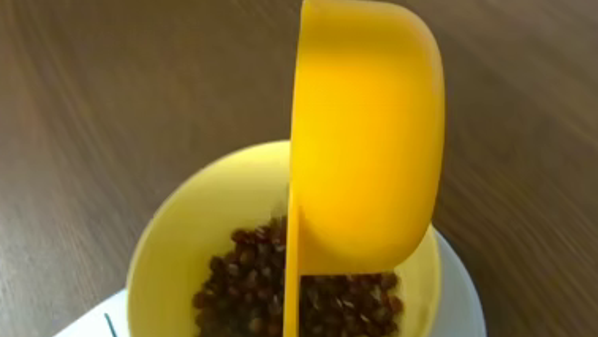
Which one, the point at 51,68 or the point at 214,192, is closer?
the point at 214,192

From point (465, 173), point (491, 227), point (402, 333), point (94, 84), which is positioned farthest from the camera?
point (94, 84)

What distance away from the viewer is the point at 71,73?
0.422 m

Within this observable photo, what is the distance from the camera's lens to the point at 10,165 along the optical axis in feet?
1.226

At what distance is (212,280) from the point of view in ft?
0.760

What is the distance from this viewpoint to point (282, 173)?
9.23 inches

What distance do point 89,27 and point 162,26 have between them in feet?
0.231

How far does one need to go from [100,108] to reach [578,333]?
0.344m

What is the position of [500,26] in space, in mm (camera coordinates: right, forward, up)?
(142, 365, 100)

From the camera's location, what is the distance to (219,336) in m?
0.217

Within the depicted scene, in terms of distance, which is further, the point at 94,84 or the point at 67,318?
the point at 94,84

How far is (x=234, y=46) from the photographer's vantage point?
403mm

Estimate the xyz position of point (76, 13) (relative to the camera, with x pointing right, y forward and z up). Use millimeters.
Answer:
(-200, 470, 139)

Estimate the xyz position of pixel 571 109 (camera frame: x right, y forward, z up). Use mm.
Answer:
(166, 313, 35)

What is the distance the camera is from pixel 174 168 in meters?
0.343

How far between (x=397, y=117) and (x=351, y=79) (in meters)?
0.012

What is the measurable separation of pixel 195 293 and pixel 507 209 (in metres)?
0.173

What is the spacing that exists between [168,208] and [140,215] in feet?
0.383

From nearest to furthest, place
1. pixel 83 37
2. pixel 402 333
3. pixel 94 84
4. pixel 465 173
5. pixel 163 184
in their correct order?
pixel 402 333
pixel 465 173
pixel 163 184
pixel 94 84
pixel 83 37

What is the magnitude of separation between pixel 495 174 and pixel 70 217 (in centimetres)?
26.8

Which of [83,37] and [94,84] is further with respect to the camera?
[83,37]

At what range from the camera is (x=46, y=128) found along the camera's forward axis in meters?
0.388

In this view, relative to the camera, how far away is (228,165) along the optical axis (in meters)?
0.227
